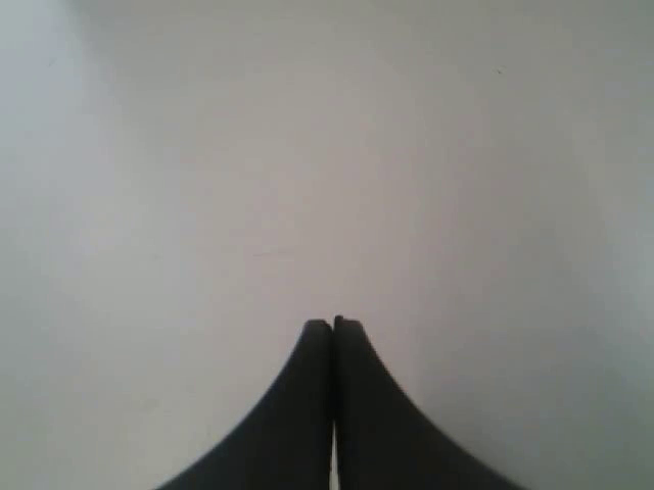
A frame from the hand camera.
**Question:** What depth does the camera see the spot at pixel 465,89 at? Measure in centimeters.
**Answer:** Looks like 36 centimeters.

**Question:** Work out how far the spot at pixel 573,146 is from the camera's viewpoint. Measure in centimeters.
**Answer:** 31 centimeters or so.

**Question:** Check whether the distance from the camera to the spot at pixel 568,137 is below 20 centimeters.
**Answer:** nope

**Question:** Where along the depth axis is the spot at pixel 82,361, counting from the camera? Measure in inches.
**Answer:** Roughly 9 inches from the viewpoint.

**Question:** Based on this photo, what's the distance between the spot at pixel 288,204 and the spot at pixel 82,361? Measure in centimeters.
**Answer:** 13 centimeters or so.

